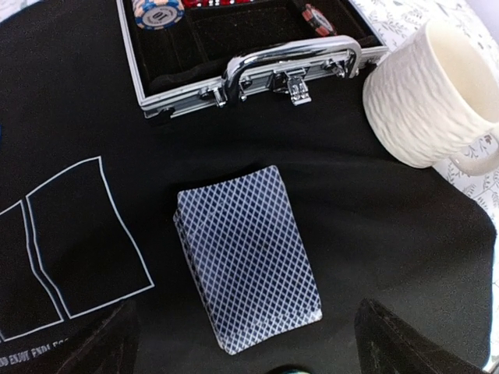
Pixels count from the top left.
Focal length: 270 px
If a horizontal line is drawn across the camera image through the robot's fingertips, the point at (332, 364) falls below it.
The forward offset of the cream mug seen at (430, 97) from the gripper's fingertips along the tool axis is 3.3 inches.
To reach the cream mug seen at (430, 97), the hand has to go right.
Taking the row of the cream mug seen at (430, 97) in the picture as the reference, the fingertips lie below it.
